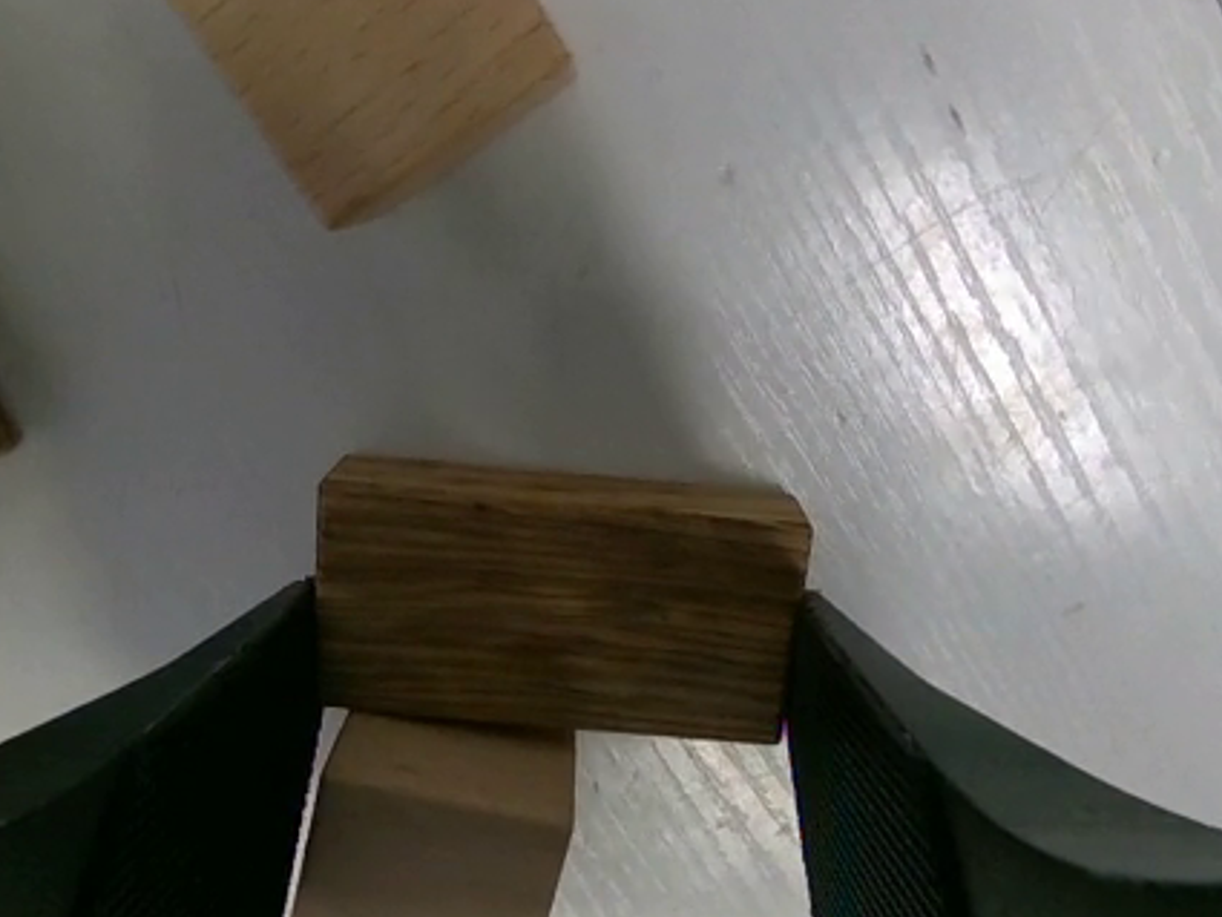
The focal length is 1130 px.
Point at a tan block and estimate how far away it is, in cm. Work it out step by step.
Pixel: (441, 829)
Edges: (312, 833), (556, 885)
Size in pixels = √((556 - 312)² + (885 - 833)²) = 249 px
True size ≈ 2.9 cm
Distance = focal length · true size / size in pixels = 1130 · 2.9 / 249 = 13.2 cm
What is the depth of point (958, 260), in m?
0.14
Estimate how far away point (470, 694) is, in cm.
14.0
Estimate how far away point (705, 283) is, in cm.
14.2
